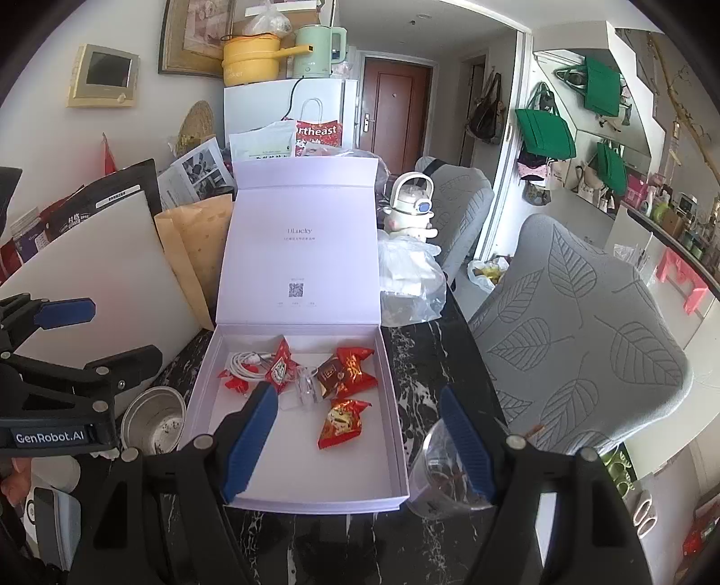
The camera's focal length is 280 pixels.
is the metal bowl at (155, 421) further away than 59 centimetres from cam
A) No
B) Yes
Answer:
A) No
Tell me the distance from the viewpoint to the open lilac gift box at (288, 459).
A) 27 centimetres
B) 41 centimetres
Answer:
A) 27 centimetres
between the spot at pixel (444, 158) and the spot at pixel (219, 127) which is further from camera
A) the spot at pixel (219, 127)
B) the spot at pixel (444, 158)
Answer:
B) the spot at pixel (444, 158)
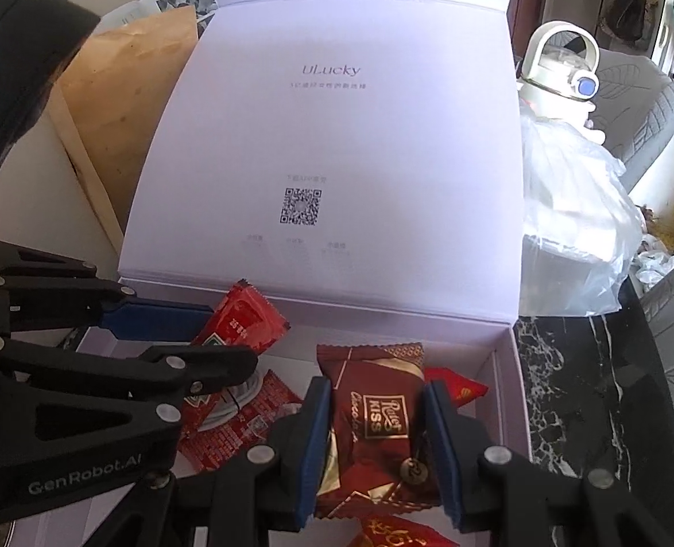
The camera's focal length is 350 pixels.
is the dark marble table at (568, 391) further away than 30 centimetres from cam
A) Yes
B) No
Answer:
B) No
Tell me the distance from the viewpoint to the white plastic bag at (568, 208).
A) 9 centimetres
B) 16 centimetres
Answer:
B) 16 centimetres
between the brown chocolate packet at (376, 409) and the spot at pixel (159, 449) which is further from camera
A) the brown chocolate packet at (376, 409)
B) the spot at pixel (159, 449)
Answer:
A) the brown chocolate packet at (376, 409)
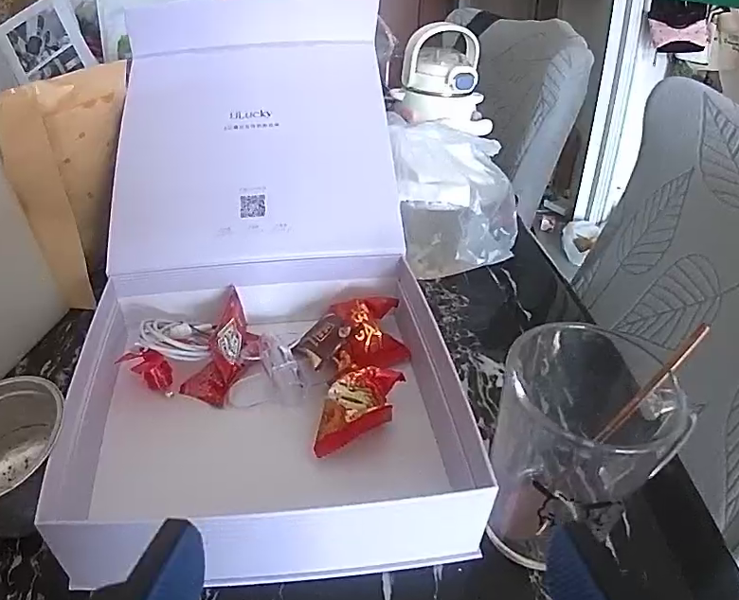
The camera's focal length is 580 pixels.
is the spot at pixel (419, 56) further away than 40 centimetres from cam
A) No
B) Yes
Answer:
B) Yes
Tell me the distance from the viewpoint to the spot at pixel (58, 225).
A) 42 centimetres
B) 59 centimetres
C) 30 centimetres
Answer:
A) 42 centimetres
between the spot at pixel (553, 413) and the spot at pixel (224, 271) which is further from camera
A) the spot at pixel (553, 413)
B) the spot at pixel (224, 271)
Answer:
B) the spot at pixel (224, 271)
